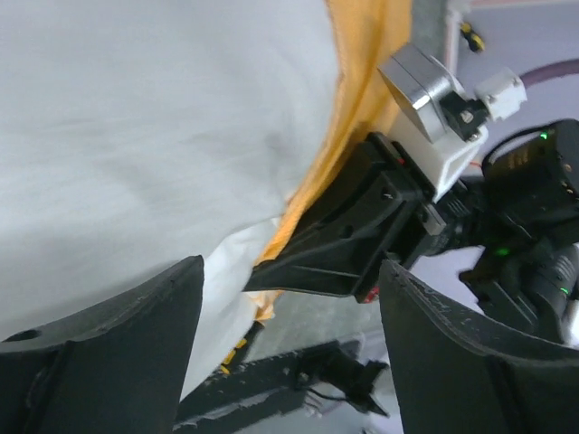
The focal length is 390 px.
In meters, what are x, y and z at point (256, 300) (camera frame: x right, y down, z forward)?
(-0.023, 0.060, 0.279)

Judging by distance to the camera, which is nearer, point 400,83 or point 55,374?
point 55,374

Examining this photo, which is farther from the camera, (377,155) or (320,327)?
(320,327)

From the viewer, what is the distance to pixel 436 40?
771mm

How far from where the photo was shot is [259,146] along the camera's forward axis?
0.20 meters

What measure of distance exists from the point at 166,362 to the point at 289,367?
0.60 metres

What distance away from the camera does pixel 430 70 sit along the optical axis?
188mm

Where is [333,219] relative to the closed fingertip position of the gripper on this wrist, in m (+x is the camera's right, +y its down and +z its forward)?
(0.027, -0.017, 0.096)

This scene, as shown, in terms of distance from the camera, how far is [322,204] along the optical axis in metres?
0.25

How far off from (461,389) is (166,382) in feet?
0.26

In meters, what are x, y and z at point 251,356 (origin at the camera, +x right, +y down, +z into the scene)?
(-0.057, 0.212, 0.592)

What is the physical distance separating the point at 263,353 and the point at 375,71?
497mm

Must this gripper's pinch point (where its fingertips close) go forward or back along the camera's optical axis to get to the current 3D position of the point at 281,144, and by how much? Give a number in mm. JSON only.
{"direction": "forward", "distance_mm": 59}

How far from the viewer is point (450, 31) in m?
0.77

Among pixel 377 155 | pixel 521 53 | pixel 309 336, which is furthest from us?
pixel 521 53

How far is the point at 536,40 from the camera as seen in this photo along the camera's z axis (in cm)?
82.0

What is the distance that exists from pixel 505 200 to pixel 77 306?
24.4 cm

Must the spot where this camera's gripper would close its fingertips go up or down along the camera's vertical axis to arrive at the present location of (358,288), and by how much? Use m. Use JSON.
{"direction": "down", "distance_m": 0.032}

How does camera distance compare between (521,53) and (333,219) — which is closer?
(333,219)

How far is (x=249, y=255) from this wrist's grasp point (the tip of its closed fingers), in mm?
76

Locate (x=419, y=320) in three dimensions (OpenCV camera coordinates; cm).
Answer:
(3.1, 2.5, 9.3)

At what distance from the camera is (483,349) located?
0.07 meters

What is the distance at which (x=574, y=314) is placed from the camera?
29.6cm

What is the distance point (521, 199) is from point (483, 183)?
0.03 meters

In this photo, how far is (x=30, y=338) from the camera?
0.260ft

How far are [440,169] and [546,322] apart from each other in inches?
6.21

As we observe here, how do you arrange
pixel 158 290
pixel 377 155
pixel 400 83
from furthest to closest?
1. pixel 377 155
2. pixel 400 83
3. pixel 158 290
